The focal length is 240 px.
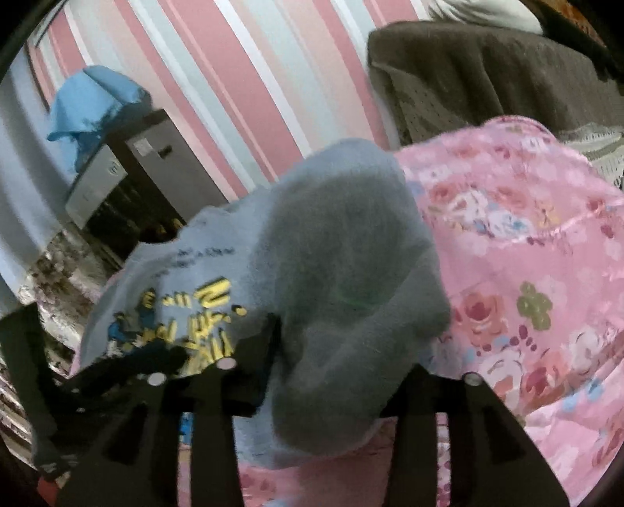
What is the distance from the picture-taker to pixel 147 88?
0.501 meters

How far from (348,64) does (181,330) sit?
0.741 metres

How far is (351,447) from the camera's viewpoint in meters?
0.073

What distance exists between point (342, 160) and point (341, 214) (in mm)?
48

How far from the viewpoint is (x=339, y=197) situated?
0.407 feet

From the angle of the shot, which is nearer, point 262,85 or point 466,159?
point 466,159

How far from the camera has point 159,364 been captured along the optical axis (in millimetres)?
145

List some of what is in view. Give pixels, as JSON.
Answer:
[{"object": "pink floral bedspread", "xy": [527, 273]}, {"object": "blue cloth", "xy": [94, 101]}]

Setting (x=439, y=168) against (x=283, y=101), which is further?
(x=283, y=101)

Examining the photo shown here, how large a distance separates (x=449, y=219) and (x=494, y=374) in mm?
121

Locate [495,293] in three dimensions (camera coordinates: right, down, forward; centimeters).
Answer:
(10.8, 2.1, 11.0)

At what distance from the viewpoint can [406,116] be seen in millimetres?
545

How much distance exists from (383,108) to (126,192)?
0.760 m

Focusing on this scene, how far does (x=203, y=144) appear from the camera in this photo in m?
0.688

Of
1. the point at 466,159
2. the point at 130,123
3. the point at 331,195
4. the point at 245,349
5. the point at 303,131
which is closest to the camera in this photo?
the point at 245,349

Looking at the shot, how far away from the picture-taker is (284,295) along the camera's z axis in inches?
4.55

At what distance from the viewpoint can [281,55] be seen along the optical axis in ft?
1.639

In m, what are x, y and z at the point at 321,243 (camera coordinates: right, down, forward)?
(0.004, -0.006, 0.116)
